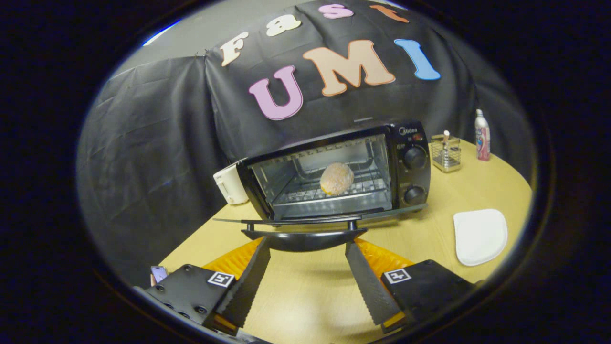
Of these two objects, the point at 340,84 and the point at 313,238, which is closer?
the point at 313,238

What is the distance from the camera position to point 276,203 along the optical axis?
33.4 cm

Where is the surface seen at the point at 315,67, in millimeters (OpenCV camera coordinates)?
(27, -584, 541)

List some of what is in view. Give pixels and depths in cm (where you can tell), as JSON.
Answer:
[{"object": "wire rack", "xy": [366, 187]}, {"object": "pale wooden table", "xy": [310, 296]}, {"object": "white appliance", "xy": [230, 184], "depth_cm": 54.3}, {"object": "wire holder", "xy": [445, 154]}, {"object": "curved door handle", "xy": [304, 239], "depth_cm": 12.4}, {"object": "small phone", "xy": [158, 274]}]

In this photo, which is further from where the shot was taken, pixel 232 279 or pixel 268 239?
pixel 268 239

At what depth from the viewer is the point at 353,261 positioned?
4.20 inches

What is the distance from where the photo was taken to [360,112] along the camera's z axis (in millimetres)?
609

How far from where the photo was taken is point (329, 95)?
1.987ft

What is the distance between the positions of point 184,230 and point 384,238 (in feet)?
3.240

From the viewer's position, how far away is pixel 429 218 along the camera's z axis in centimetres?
22.4

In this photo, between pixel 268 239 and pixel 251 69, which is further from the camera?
pixel 251 69

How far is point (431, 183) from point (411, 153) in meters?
0.222

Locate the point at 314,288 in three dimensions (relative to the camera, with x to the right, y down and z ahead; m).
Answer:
(0.007, 0.193, 0.183)

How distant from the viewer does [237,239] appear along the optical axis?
34.6 cm

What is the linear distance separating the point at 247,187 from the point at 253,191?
0.057 feet

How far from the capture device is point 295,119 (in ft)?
2.359

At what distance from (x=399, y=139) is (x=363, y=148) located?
24.2 cm

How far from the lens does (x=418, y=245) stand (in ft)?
0.613
